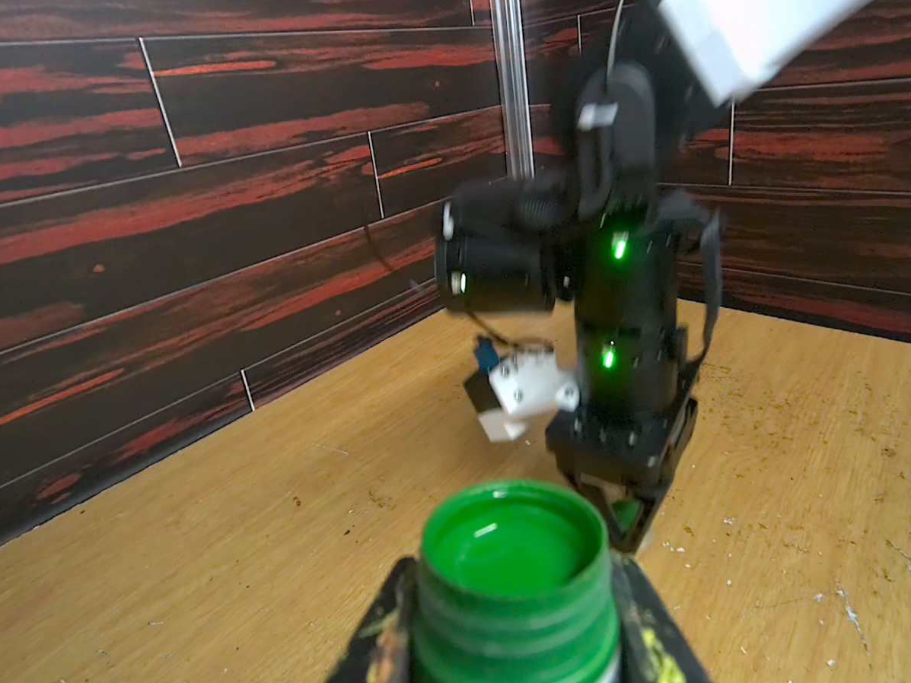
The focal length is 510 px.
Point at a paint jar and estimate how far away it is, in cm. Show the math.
Pixel: (516, 629)
Edges: (416, 611), (615, 611)
Apparent size = 615 − 416 = 199 px
True size ≈ 2.6 cm
Distance = focal length × true size ÷ apparent size = 510 × 2.6 ÷ 199 = 6.7 cm
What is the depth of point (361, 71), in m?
0.64
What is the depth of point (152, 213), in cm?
49.3
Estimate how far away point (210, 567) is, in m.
0.40
